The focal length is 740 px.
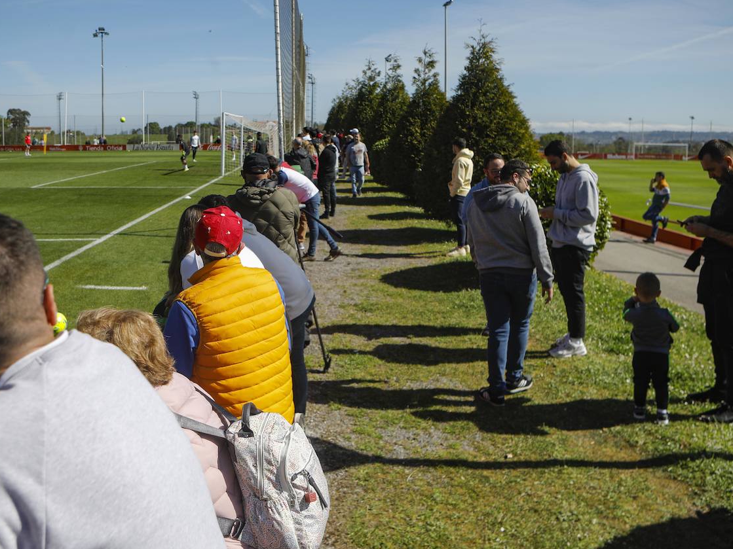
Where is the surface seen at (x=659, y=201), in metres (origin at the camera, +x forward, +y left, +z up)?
(19.82, -7.82, 1.94)

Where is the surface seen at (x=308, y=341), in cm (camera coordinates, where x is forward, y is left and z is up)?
(743, 58, -68)

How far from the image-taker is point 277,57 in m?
8.30

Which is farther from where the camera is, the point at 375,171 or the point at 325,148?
the point at 375,171

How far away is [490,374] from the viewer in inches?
244

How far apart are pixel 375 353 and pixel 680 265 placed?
1063cm

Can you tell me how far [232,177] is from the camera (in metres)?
29.2

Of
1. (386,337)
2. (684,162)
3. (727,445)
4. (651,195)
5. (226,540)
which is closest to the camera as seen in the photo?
(226,540)

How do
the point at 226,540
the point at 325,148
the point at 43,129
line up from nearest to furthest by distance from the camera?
the point at 226,540
the point at 325,148
the point at 43,129

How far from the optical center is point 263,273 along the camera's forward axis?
11.5 ft

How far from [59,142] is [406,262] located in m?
60.5

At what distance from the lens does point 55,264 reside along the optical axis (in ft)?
36.9

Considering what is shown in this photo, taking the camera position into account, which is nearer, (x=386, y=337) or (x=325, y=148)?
(x=386, y=337)

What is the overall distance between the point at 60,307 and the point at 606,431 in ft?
20.6

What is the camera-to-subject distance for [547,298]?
6.36 m

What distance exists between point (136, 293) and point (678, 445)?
22.1 ft

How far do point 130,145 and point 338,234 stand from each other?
60442 millimetres

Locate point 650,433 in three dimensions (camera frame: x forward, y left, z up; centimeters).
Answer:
(564, -216, -121)

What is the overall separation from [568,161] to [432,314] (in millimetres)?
2869

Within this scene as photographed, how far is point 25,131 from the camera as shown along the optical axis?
66.5 metres

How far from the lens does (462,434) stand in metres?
5.66

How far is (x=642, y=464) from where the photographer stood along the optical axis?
5.16 meters

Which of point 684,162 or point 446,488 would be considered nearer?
point 446,488
